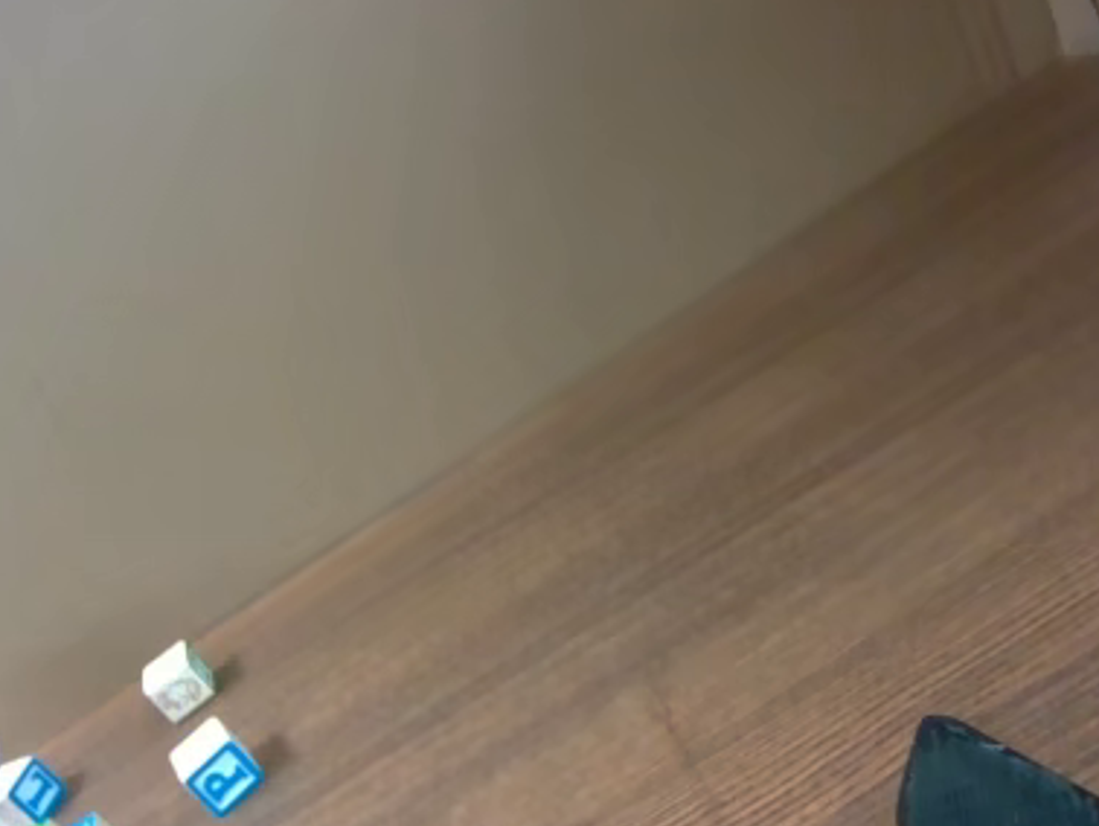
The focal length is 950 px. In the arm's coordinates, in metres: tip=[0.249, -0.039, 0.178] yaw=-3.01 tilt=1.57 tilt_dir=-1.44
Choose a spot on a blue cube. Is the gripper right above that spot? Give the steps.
Blue cube: pixel (216, 769)
Spot straight below the gripper: below the image
Gap right in the image ≈ -0.239 m
Gap up in the image ≈ 0.267 m
Image right, in the arm's axes = (cos(yaw), sin(yaw)) = (cos(-3.01), sin(-3.01)) = (-0.991, -0.131)
Image up, in the arm's axes = (-sin(yaw), cos(yaw)) = (0.131, -0.991)
Move = gap right * image right + gap up * image up = -0.239 * (-0.991, -0.131) + 0.267 * (0.131, -0.991) = (0.272, -0.233) m
Goal = tip + move = (0.249, -0.039) + (0.272, -0.233) = (0.521, -0.272) m
Distance to move = sqrt(0.272^2 + (-0.233)^2) = 0.358 m
Lined up (within 0.02 m)? 0.358 >= 0.02, so no
